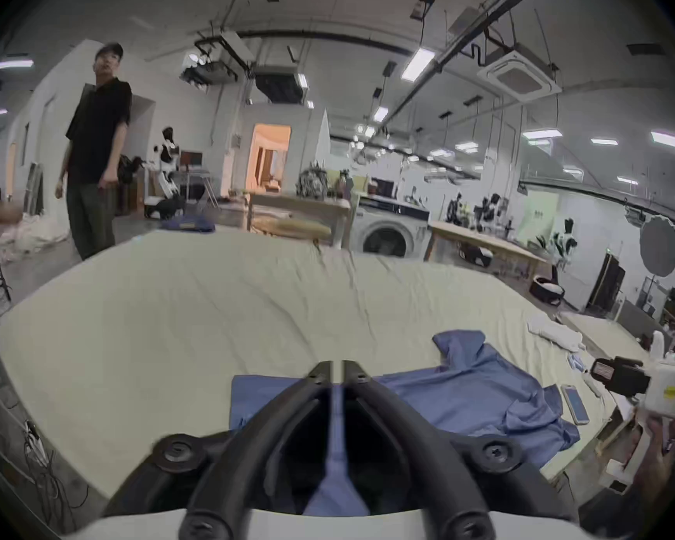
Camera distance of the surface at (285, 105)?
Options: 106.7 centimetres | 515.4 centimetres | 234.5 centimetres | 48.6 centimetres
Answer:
515.4 centimetres
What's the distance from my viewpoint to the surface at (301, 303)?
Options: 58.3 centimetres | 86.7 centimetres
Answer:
58.3 centimetres
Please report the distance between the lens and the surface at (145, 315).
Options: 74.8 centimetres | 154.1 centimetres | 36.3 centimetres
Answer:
36.3 centimetres
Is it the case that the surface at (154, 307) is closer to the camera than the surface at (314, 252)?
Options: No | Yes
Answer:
Yes
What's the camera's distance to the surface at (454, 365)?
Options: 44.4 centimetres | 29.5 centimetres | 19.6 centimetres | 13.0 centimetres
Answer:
44.4 centimetres
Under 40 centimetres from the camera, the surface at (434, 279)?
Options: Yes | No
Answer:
No
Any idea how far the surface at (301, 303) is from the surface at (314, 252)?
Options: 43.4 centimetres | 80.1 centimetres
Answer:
43.4 centimetres
